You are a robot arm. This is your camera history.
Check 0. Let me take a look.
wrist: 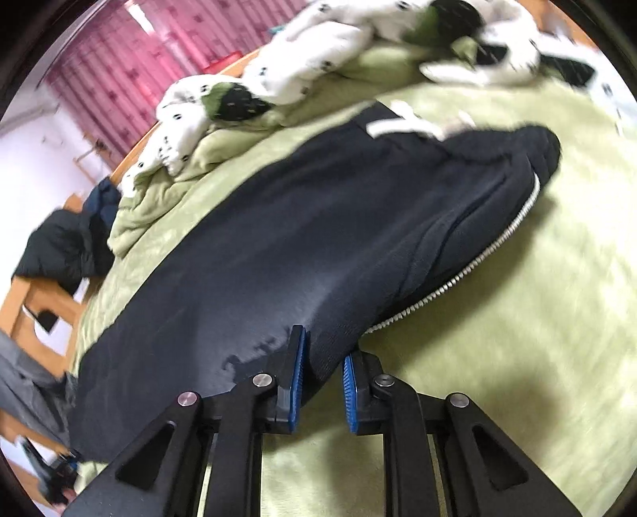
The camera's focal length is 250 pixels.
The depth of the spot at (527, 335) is 104 millimetres.
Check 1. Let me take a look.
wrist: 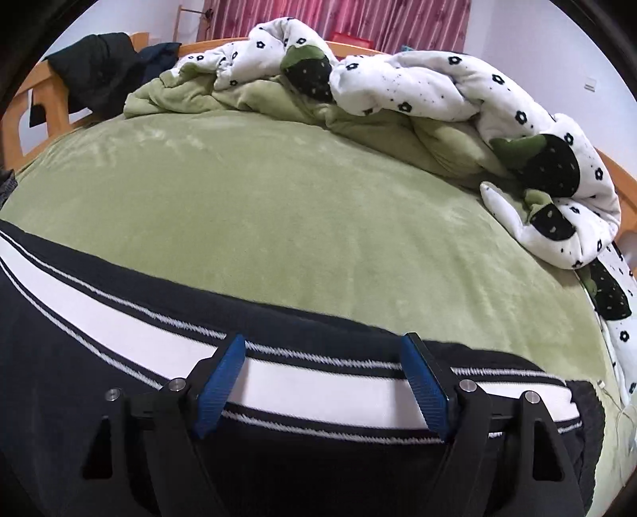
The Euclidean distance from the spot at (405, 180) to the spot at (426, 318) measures 268 millimetres.
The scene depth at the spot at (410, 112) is 363 millimetres.
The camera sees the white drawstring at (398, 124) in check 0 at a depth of 219 millimetres.
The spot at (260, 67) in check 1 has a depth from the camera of 445 millimetres.
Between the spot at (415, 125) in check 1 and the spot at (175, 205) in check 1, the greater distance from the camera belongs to the spot at (415, 125) in check 1.
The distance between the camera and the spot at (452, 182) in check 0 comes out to 164 millimetres.
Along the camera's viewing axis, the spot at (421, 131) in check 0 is 203 millimetres out.
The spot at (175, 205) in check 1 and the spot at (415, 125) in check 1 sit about 448 millimetres from each other.
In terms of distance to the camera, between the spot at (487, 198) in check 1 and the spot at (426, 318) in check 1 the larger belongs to the spot at (487, 198) in check 1.
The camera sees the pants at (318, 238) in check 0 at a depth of 196 millimetres.
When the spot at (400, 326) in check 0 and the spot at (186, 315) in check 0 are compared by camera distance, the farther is the spot at (186, 315) in check 0.
